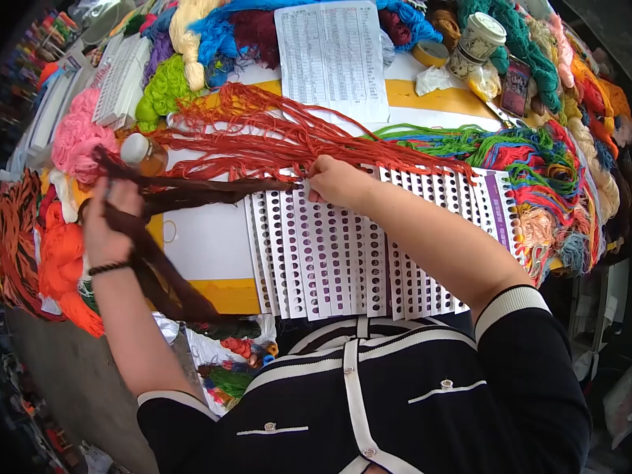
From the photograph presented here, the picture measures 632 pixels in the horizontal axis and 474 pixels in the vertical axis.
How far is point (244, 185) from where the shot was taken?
410 mm

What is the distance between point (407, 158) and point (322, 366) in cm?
34.9

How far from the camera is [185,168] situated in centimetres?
43.7

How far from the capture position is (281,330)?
1.663ft

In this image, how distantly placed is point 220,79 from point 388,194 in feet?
1.49

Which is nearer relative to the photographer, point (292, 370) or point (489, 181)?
point (292, 370)

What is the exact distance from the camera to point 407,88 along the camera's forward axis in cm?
42.7

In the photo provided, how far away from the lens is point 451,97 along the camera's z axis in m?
0.42

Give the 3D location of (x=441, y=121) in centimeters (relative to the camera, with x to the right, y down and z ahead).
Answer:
(25.7, -24.3, 41.9)

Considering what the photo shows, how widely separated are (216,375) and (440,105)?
1350mm

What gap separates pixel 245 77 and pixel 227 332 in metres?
0.92

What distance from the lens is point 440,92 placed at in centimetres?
42.3

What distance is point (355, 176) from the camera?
11.62 inches

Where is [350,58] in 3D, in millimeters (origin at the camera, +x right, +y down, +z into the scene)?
(65, -365, 400)

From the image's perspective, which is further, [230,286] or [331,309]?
[230,286]

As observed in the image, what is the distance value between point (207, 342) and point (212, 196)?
0.91m

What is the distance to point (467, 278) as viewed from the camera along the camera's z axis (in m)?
0.24

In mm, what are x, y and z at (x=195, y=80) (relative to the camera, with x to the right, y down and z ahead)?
(-273, -344, 413)

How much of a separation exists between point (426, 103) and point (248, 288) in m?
0.52

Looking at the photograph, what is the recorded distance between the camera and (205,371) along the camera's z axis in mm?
1024
